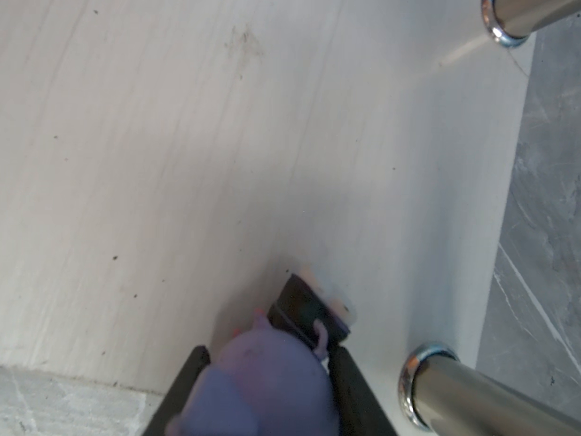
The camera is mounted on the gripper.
Find the distance between the lilac figurine and the camera. Report lengths in mm. Looking through the camera, the lilac figurine is about 68 mm away.
